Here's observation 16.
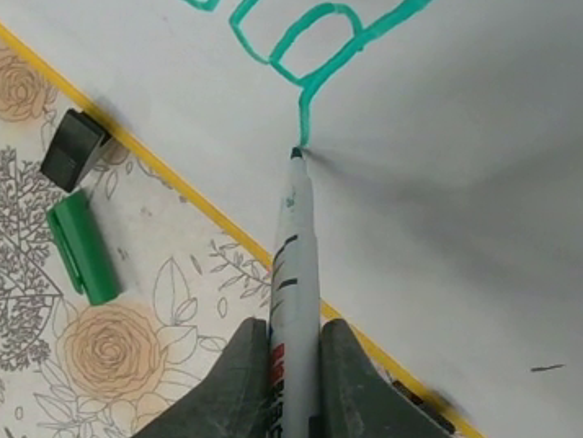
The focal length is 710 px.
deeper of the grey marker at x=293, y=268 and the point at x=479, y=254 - The point at x=479, y=254.
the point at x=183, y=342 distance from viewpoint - 0.267 metres.
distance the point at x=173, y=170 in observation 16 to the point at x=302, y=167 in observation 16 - 0.067 metres.
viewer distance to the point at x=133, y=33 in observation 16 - 0.196 metres.
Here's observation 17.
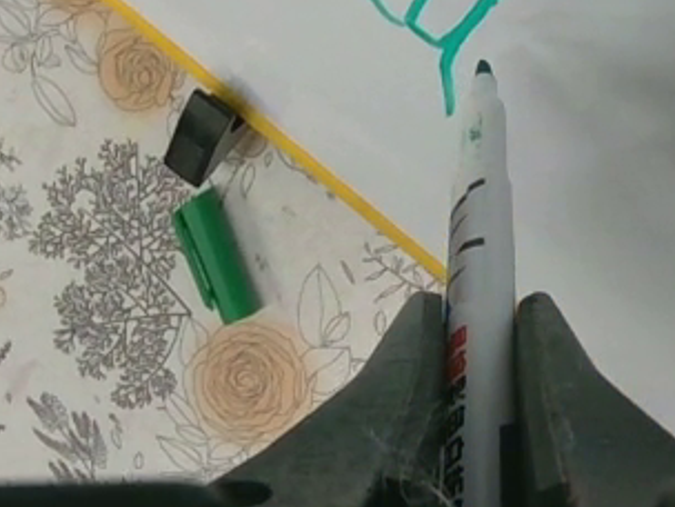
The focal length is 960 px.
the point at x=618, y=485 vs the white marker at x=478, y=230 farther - The white marker at x=478, y=230.
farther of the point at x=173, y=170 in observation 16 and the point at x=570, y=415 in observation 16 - The point at x=173, y=170 in observation 16.
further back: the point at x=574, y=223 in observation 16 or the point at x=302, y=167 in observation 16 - The point at x=302, y=167 in observation 16.
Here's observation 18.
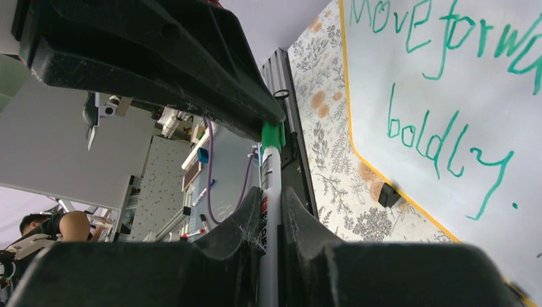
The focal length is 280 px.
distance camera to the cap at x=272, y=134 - 0.167 metres.
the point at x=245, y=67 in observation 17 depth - 0.267 metres.
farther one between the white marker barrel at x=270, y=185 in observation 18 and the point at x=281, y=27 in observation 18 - The point at x=281, y=27 in observation 18.
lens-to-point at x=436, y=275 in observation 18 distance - 0.031 metres.
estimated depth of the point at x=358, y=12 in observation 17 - 0.219 metres.
